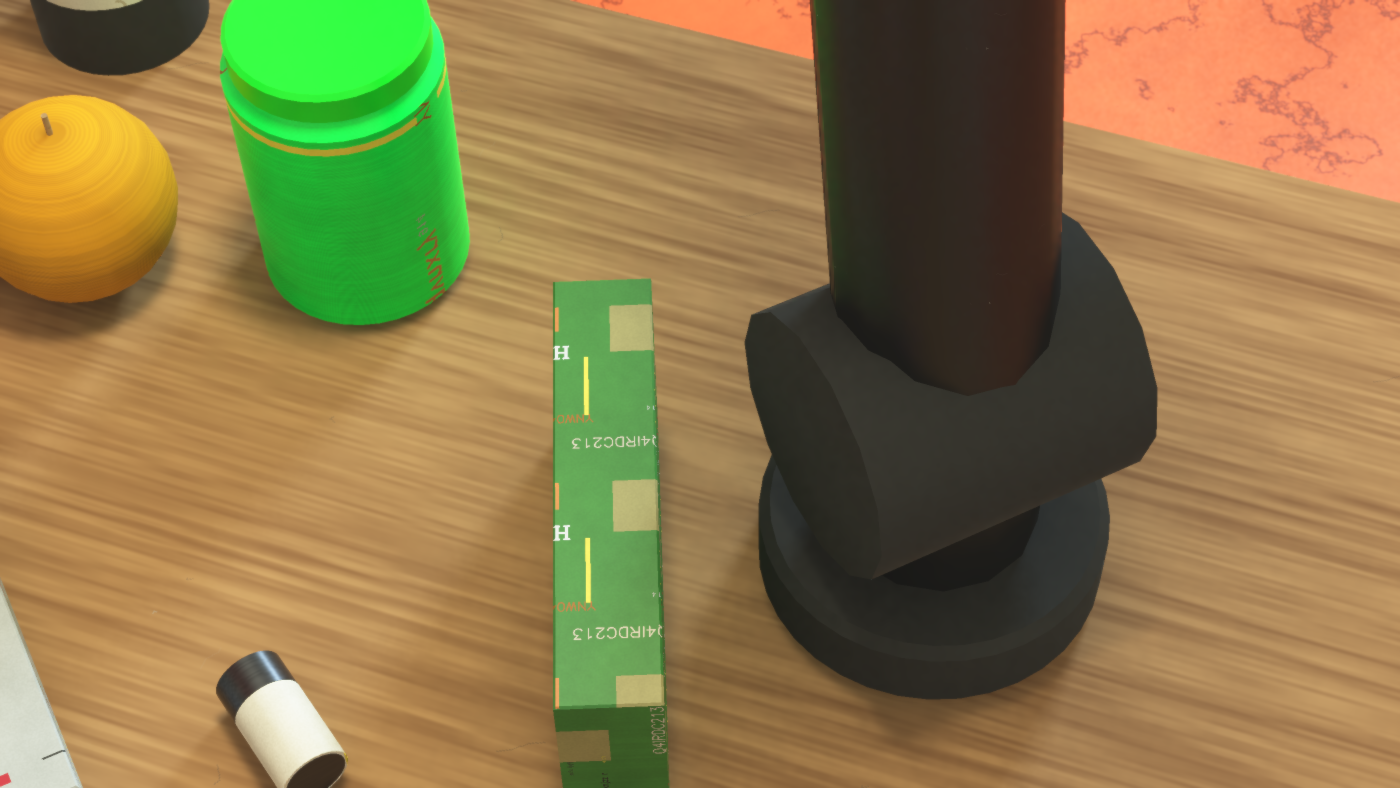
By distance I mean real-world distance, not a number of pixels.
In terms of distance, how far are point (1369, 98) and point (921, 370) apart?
129.0 centimetres

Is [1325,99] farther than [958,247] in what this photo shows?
Yes

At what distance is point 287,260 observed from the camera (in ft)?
3.18

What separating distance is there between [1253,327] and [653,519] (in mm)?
295

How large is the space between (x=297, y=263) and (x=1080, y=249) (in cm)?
32.2

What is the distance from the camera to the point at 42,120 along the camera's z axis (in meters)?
0.95

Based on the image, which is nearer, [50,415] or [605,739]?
[605,739]

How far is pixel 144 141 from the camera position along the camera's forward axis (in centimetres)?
97.3

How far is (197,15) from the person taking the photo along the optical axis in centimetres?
108.9

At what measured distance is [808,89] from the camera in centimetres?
107.1

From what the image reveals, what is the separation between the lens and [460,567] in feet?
3.04

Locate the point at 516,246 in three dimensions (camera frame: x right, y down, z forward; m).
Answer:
(-0.076, -0.061, 1.020)

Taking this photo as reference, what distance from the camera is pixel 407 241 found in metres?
0.96

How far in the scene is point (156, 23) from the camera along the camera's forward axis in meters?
1.07

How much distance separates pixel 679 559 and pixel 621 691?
0.463 ft

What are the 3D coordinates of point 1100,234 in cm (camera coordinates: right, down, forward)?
(16.6, -6.6, 101.9)

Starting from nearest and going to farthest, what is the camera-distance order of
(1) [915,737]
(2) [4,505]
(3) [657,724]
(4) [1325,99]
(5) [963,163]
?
(5) [963,163]
(3) [657,724]
(1) [915,737]
(2) [4,505]
(4) [1325,99]
